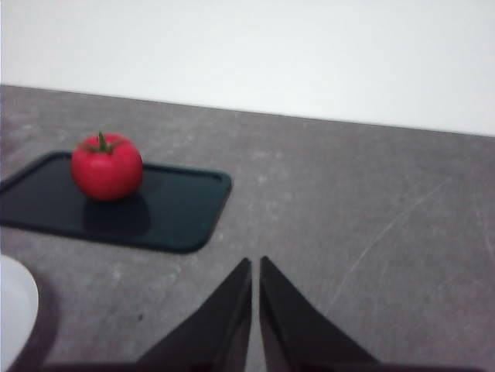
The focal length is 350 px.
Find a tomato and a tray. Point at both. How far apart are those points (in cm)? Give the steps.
Tomato: pixel (107, 162), depth ≈ 37.5 cm
Tray: pixel (172, 213), depth ≈ 39.8 cm
Gap in the image plane ≈ 8.6 cm
Depth gap = 39.8 − 37.5 = 2.3 cm
Total distance = √(gap in the image plane² + depth gap²) = √(8.6² + 2.3²) = 8.9 cm
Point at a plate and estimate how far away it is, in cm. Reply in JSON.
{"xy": [19, 290], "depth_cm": 28.6}
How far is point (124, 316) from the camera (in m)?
0.28
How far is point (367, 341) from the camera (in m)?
0.28
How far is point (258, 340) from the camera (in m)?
0.27
